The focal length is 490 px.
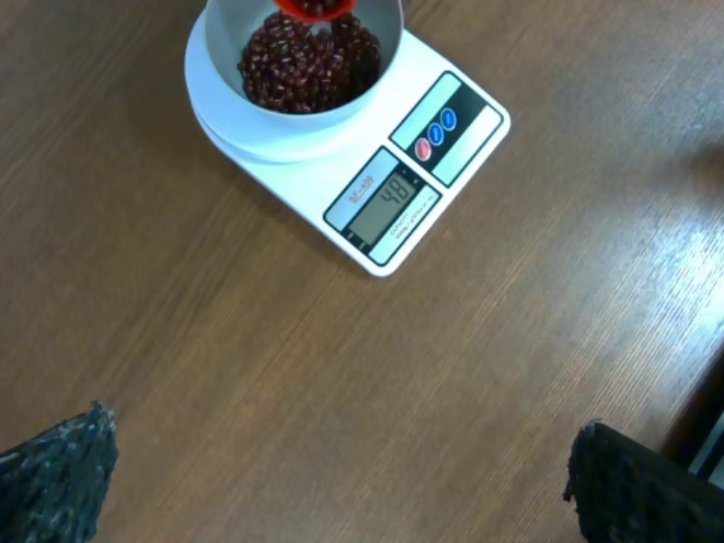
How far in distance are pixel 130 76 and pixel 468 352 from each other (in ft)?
1.094

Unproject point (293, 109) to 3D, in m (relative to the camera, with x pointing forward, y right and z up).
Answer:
(0.324, -0.046, 0.108)

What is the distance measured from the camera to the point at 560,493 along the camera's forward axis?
0.331 m

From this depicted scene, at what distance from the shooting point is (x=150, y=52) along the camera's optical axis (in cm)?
38.2

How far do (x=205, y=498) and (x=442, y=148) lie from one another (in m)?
0.293

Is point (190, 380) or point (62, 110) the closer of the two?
point (190, 380)

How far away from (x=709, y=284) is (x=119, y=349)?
1.391 ft

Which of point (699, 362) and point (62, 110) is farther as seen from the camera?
point (62, 110)

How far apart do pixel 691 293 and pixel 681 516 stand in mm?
338

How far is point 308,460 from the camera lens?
0.335 meters

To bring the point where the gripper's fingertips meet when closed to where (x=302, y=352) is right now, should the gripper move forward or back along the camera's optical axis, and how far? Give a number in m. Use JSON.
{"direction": "forward", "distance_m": 0.251}

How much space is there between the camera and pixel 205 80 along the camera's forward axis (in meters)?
0.330

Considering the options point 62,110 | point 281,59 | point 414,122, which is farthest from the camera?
point 62,110

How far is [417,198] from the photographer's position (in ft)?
1.130

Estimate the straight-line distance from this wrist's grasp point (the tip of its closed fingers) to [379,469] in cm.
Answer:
26.0

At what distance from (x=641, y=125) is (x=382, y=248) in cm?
21.8

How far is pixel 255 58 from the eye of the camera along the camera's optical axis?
0.326 meters

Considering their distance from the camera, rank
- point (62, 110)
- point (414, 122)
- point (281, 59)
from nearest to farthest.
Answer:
point (281, 59), point (414, 122), point (62, 110)

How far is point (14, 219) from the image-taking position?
0.363 m

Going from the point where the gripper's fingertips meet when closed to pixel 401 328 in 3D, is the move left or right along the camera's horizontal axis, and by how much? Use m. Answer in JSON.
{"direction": "right", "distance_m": 0.031}

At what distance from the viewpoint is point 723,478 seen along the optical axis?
1.029ft

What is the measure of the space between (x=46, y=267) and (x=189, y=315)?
116 mm

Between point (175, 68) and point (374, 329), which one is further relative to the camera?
point (175, 68)

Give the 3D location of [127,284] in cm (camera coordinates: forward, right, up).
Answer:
(35.4, -17.2, -0.9)

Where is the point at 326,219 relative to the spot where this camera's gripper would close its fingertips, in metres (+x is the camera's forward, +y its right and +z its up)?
(0.243, -0.021, 0.070)

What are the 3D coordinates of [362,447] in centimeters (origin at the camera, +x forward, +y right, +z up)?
(33.6, 0.0, -12.1)

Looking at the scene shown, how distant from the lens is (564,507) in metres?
0.329
